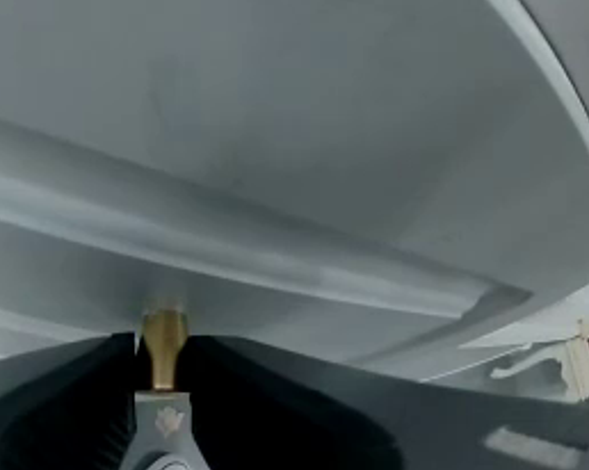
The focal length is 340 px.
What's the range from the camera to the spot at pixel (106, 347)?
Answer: about 0.076 m
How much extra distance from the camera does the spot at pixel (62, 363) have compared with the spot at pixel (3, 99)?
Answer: about 0.023 m
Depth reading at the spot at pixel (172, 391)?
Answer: about 0.095 m
